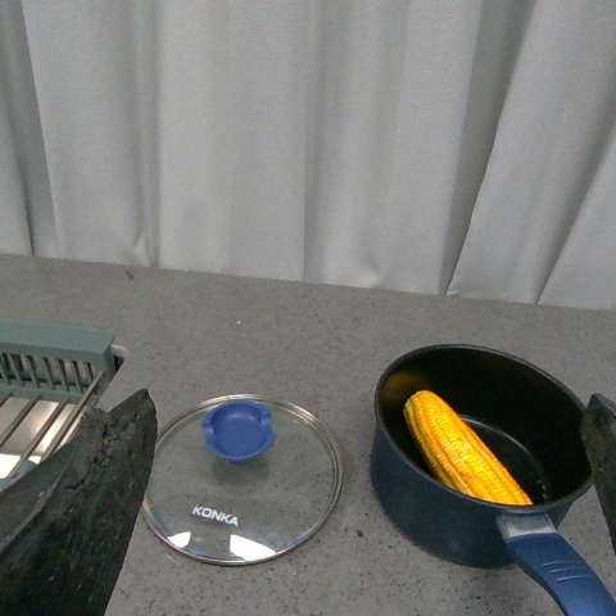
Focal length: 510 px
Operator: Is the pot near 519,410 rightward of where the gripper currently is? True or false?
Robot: True.
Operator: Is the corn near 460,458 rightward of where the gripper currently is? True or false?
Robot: True.
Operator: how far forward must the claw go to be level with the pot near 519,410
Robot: 27.6 centimeters.
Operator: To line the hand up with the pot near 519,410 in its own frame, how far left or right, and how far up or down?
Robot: 17.2 centimeters right, then 23.5 centimeters down.
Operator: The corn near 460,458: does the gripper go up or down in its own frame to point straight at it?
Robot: Down.
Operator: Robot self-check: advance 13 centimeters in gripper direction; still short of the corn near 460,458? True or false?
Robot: True.
